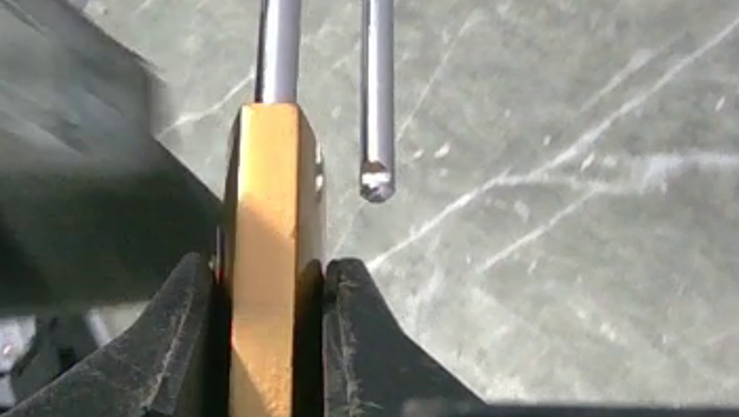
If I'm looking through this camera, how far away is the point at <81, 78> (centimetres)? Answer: 9.9 centimeters
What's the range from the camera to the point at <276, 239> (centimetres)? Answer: 12.1 centimeters
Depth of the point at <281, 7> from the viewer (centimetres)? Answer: 14.0 centimeters
